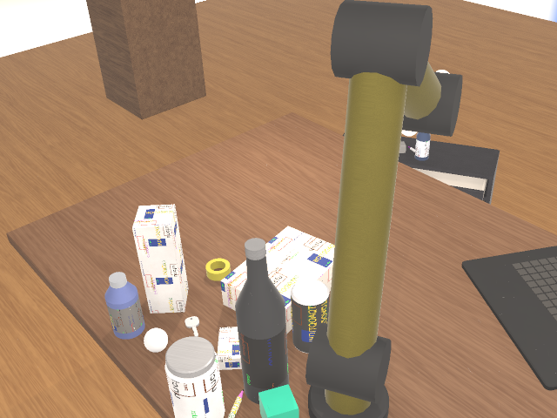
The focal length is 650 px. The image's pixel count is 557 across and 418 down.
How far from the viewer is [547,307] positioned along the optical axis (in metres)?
1.199

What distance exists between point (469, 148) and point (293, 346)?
1.680 metres

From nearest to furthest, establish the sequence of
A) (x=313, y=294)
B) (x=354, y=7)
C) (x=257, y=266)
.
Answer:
(x=354, y=7), (x=257, y=266), (x=313, y=294)

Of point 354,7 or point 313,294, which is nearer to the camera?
point 354,7

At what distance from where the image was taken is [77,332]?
252.6 centimetres

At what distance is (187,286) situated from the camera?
1.296m

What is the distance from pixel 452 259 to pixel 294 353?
41.4 centimetres

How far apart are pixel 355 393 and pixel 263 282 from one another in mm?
209

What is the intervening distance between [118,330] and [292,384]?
1.108 ft

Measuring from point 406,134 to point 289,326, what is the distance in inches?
16.05

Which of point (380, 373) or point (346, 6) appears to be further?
point (380, 373)

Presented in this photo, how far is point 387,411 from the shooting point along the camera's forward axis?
1009 millimetres

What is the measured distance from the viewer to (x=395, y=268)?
1.329 metres

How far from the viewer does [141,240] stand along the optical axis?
3.780 ft

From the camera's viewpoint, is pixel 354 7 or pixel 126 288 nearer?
pixel 354 7

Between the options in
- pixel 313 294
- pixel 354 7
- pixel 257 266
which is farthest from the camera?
pixel 313 294

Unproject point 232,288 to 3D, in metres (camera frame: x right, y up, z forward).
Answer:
(-0.085, -0.149, 1.215)

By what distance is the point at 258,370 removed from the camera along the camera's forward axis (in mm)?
1014

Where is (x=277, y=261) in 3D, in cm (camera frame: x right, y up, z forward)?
(-0.3, -10.3, 126.7)

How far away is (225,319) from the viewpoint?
1229 millimetres

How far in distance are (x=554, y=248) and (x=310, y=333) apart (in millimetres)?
579

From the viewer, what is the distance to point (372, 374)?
36.31 inches

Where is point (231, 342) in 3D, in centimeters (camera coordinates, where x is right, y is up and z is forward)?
(-8.2, -23.4, 114.0)
